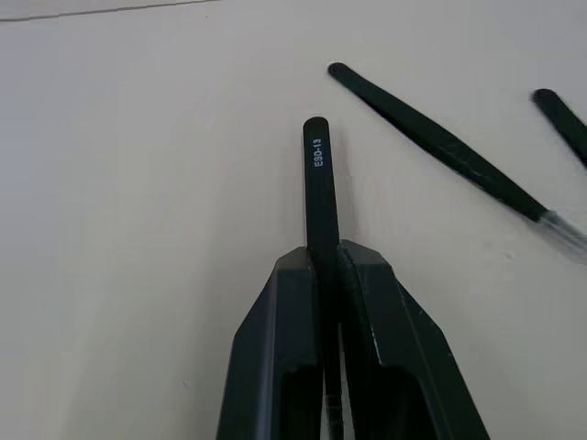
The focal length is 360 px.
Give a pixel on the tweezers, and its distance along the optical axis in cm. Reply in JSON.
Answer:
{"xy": [320, 182], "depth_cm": 11.1}

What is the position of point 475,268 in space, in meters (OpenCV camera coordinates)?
(0.049, 0.013, 0.097)

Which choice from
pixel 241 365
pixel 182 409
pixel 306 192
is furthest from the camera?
pixel 306 192

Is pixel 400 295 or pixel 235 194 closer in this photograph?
pixel 400 295

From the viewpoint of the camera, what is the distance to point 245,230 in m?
0.110

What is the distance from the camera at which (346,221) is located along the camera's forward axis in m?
0.108

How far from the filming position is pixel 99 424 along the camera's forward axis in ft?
0.275

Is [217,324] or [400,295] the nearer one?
[400,295]

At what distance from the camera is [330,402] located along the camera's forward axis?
3.13 inches

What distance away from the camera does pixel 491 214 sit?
105 mm

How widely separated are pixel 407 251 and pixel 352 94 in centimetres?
7.1

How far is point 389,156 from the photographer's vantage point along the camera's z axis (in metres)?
0.121

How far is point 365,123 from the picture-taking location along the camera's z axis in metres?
0.131

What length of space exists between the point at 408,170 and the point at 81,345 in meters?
0.109

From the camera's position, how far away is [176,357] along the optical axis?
91 millimetres

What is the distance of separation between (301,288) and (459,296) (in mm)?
48

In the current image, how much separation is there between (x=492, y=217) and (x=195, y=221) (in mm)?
90

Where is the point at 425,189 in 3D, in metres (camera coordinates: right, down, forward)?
(0.041, -0.009, 0.113)
